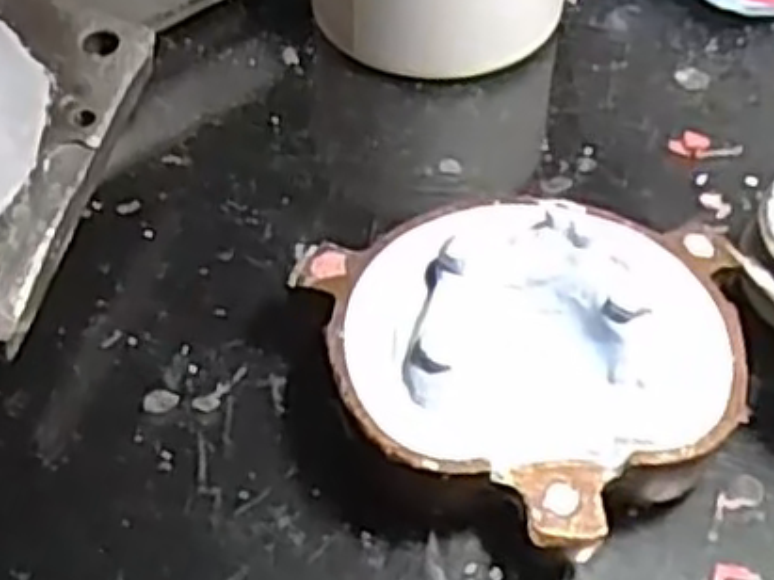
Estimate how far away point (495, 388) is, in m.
0.292
